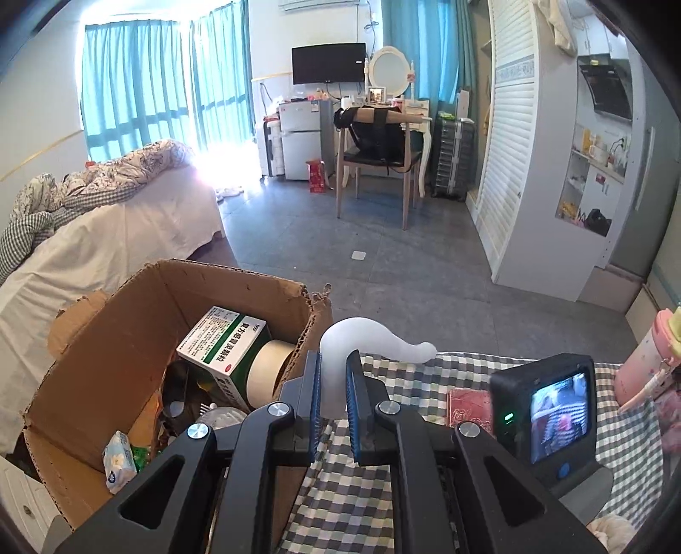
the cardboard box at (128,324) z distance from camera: 244 mm
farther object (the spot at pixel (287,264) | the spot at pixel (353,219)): The spot at pixel (353,219)
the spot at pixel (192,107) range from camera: 2357 mm
